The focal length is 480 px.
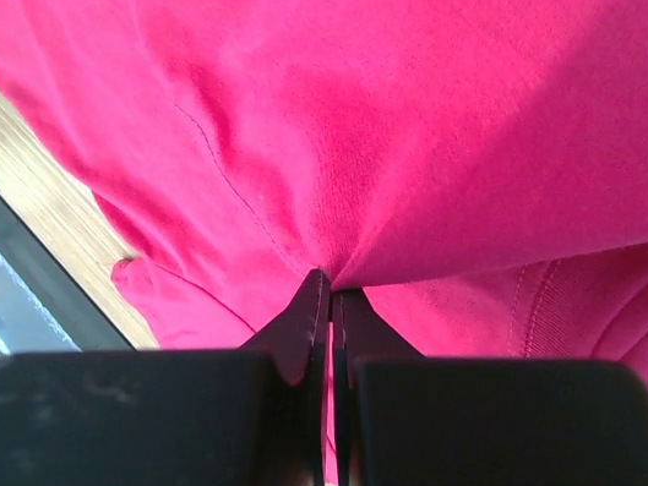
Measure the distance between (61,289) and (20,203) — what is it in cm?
8.3

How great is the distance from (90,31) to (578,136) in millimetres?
213

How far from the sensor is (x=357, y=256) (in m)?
0.14

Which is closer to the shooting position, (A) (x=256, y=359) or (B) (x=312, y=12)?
(A) (x=256, y=359)

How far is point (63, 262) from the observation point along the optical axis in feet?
1.35

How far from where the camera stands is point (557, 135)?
10.3 centimetres

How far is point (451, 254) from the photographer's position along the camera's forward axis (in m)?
0.13

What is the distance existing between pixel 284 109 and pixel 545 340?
0.335 feet

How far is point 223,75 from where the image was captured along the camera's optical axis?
6.39 inches

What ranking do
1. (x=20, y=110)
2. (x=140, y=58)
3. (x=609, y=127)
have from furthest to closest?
(x=20, y=110) → (x=140, y=58) → (x=609, y=127)

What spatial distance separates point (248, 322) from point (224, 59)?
129mm

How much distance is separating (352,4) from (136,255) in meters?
0.23

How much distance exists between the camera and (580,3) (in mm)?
90

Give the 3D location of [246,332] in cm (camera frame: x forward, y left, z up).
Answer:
(24.5, 3.9, -4.5)

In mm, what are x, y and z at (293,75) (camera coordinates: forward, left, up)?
(142, 9, 50)

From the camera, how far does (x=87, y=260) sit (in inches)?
14.52

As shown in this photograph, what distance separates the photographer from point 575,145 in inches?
4.03

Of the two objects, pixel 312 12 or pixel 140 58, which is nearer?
pixel 312 12

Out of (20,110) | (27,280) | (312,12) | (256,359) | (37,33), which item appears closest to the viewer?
(256,359)

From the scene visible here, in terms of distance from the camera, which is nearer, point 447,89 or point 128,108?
point 447,89

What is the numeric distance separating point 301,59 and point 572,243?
8.9 centimetres

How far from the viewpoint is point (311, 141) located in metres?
0.14

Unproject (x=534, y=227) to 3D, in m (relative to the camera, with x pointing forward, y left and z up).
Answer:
(0.114, -0.051, 0.004)
